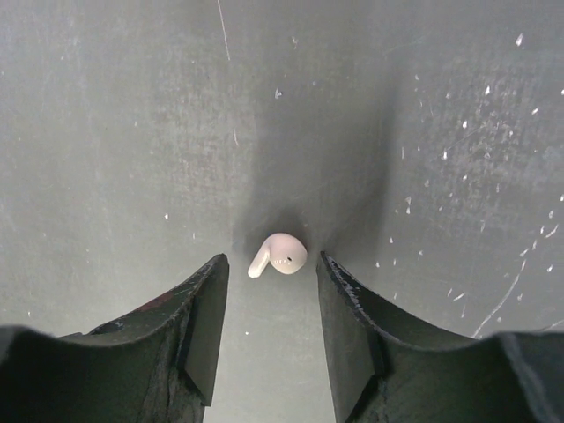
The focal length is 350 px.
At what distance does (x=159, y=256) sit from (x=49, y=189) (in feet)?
0.22

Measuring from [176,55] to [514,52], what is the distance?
0.12 m

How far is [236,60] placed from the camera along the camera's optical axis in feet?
0.41

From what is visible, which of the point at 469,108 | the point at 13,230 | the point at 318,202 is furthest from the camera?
the point at 13,230

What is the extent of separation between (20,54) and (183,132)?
0.08 meters

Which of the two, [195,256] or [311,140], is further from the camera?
[195,256]

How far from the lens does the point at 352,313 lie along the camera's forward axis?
85 millimetres

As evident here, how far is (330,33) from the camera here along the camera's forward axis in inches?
4.53

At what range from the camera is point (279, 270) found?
154 millimetres

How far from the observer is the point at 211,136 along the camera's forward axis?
0.14m

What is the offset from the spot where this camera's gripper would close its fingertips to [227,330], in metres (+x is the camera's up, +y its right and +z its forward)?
(-0.041, -0.025, 0.034)

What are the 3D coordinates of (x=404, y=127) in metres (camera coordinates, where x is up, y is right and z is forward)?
(0.031, 0.043, 0.121)

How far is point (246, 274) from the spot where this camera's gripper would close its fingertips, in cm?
2.2

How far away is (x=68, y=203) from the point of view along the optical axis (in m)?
0.18

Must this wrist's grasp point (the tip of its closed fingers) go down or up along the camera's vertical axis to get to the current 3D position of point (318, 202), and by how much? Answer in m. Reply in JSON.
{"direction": "up", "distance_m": 0.025}

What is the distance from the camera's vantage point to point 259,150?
5.44 inches

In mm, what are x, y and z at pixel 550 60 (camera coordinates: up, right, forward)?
(46, 81, 103)

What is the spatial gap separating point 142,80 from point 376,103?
9.3 centimetres

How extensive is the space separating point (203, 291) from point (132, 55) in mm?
99

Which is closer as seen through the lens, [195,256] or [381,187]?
[381,187]

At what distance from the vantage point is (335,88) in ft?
0.40

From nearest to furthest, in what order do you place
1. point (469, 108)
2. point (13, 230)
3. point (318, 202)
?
point (469, 108), point (318, 202), point (13, 230)

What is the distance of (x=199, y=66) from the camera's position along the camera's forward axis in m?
0.13

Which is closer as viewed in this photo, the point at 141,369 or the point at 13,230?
the point at 141,369

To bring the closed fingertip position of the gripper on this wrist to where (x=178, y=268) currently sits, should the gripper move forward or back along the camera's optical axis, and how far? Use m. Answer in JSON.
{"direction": "forward", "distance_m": 0.026}

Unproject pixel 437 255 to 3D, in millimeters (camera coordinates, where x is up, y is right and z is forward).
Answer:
(-16, 62, 137)

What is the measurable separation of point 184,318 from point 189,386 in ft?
0.06
